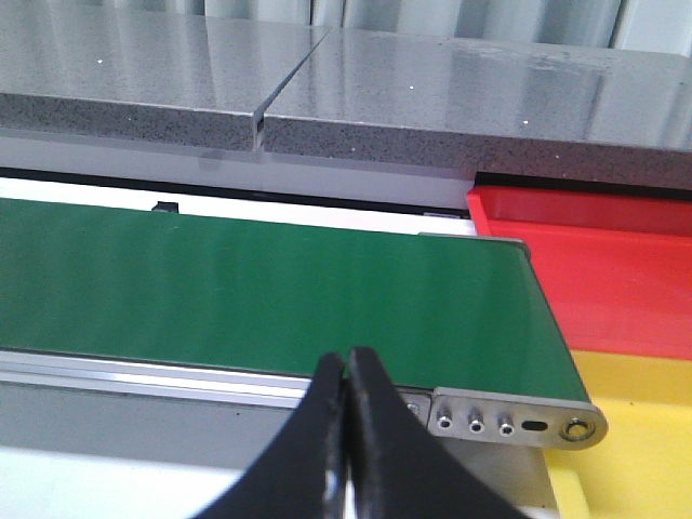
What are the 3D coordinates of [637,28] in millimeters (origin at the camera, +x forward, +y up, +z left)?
(1038, 423, -570)

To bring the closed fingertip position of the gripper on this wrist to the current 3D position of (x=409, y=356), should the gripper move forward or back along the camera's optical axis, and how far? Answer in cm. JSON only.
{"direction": "forward", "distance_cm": 15.3}

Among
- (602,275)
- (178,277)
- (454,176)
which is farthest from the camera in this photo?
(454,176)

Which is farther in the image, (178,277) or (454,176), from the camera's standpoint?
(454,176)

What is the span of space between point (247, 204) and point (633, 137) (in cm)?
38.9

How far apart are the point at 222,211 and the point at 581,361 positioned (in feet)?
1.184

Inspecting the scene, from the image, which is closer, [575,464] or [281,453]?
[281,453]

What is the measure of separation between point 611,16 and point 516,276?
3.133 ft

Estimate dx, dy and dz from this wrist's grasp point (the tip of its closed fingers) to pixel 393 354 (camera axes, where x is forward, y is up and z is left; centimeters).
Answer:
(15.4, -2.2, -2.3)

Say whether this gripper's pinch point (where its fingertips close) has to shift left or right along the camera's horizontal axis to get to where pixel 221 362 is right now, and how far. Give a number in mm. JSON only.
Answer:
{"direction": "left", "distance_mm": 62}

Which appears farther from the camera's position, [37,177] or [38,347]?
[37,177]

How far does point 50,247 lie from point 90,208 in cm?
5.3

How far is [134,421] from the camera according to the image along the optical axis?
12.02 inches

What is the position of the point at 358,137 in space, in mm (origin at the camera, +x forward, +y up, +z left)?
(519, 107, -16)

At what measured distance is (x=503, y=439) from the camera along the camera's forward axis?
9.93 inches

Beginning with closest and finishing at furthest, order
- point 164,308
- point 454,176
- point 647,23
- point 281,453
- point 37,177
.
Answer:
point 281,453
point 164,308
point 454,176
point 37,177
point 647,23

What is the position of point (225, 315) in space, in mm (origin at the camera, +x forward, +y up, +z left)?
(290, -37, 64)

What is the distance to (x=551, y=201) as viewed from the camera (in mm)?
539

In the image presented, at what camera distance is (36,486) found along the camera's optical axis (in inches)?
10.68

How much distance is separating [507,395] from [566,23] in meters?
1.041

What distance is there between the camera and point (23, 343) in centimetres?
26.0

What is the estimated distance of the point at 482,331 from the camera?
29.1 cm

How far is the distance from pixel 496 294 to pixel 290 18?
934mm

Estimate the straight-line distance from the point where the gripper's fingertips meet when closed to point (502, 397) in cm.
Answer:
15.5

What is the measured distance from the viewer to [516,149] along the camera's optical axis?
0.509 meters

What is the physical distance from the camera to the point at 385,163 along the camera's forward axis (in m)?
0.537

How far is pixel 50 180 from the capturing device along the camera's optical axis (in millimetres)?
593
